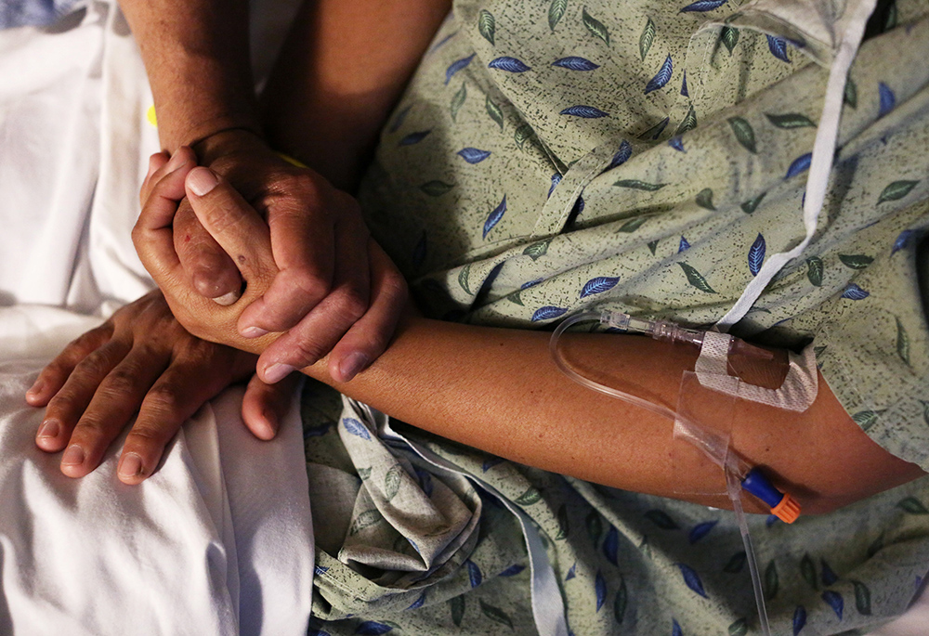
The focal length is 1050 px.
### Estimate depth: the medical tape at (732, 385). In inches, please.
17.6 in

